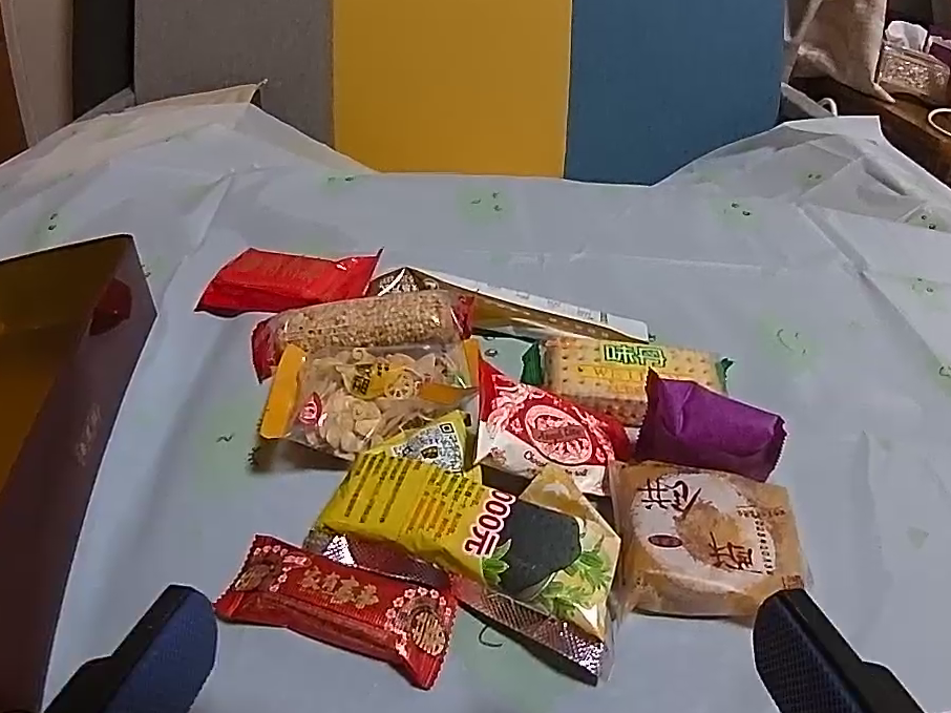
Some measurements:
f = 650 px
> Which way should the wrist shift in the image, left or right, to go from hovering above the purple packet near (696, 426) to hovering above the red packet near (363, 611)?
left
> Starting above the red packet near (363, 611), does the gripper need to move right in the image to reach the purple packet near (696, 426)?
yes
